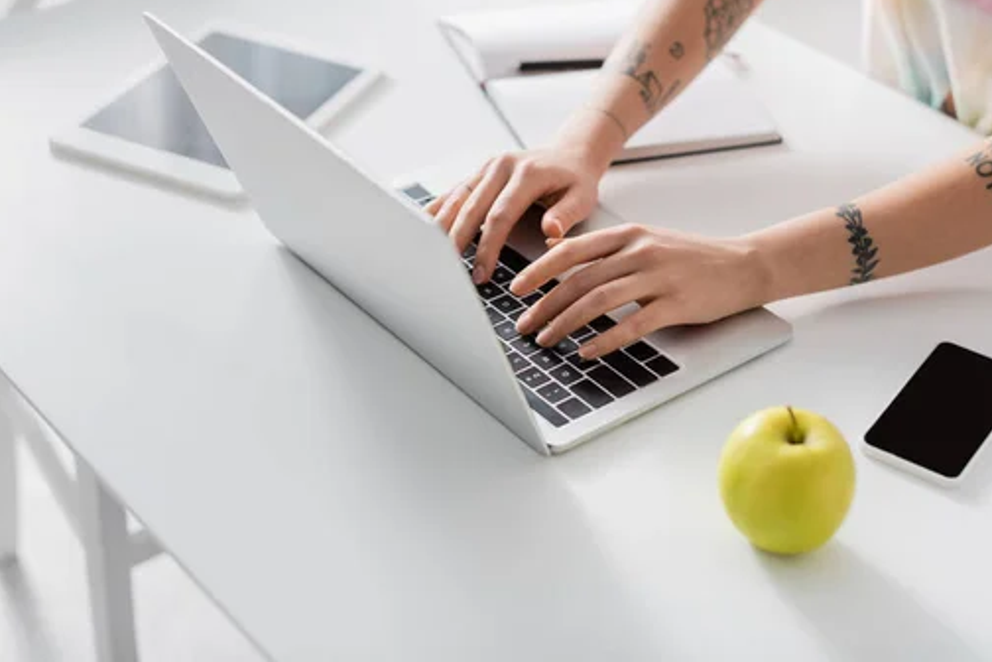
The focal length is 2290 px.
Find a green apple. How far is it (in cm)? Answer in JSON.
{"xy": [786, 479], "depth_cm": 123.6}
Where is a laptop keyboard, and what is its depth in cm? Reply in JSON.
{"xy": [559, 361], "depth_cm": 138.4}
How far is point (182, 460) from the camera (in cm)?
130.6
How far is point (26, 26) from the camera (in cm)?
173.6
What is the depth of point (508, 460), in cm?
131.5
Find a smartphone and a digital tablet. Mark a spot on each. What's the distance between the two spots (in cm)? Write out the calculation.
Smartphone: pixel (945, 414), depth ≈ 136.6 cm
Digital tablet: pixel (178, 129), depth ≈ 159.4 cm
Gap in the image plane ≈ 52.3 cm
Depth gap = 159.4 - 136.6 = 22.8 cm
Distance = √(gap in the image plane² + depth gap²) = √(52.3² + 22.8²) = 57.1 cm
